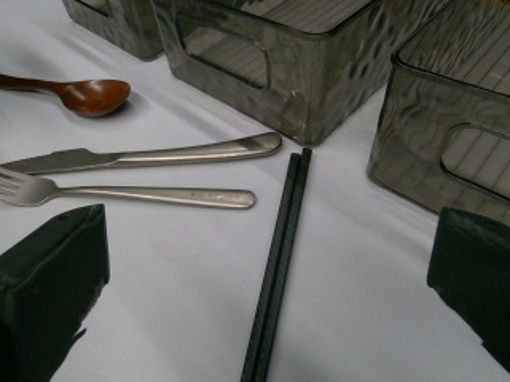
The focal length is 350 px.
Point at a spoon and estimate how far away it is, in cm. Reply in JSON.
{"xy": [93, 97], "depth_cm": 26.3}
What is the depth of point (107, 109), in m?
0.261
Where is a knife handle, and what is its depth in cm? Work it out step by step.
Pixel: (262, 145)
Endpoints: (109, 166), (281, 142)
Size in the image = √((281 − 109)² + (166 − 142)²) = 174 px
True size ≈ 11.5 cm
Distance = focal length × true size ÷ size in the image = 350 × 11.5 ÷ 174 = 23.1 cm
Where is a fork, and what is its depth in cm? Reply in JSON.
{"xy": [19, 188], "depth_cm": 23.0}
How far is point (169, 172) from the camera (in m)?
0.225
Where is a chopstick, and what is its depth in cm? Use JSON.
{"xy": [258, 349], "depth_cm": 15.1}
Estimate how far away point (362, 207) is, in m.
0.190
